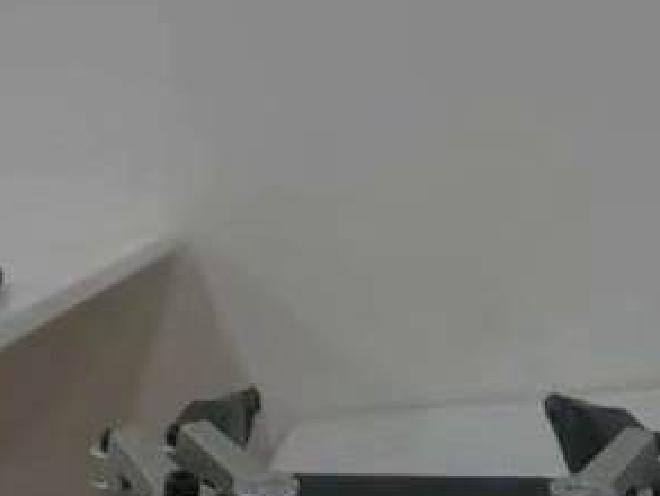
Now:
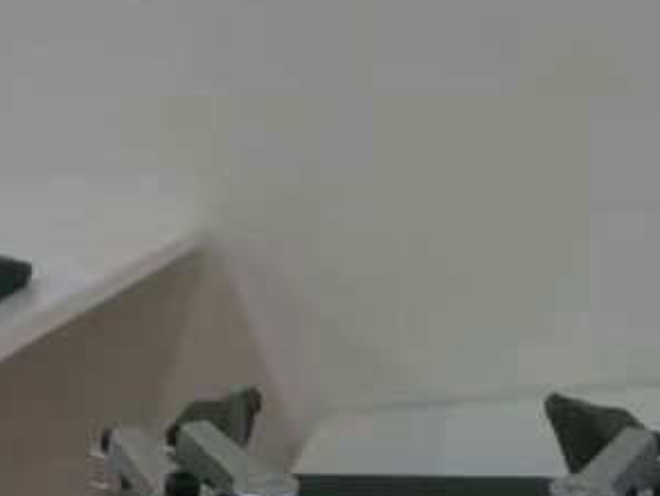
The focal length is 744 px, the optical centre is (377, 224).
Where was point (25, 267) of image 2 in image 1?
out of view
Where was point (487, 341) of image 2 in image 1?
[461, 345]
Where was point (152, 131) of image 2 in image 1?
[126, 135]
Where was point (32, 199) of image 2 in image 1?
[4, 202]
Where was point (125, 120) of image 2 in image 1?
[98, 123]
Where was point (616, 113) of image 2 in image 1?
[587, 120]
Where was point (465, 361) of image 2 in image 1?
[439, 365]
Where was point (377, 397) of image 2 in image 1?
[351, 401]
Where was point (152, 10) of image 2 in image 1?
[126, 13]
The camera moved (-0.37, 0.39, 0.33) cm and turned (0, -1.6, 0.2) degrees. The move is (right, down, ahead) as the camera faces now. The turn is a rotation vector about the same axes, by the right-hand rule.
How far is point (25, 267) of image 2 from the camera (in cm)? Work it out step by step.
Match in image 1: out of view, so can't triangulate
Estimated depth ≈ 56.5 cm
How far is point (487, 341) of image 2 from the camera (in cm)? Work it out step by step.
Match in image 1: (461, 345)
Lens distortion: small
Without the rotation = (461, 345) rotated by (0, 1.6, -0.2) degrees = (483, 345)
Parallax in x = 483 - 487 = -4 px, too small to triangulate
Estimated depth ≈ 68.5 cm
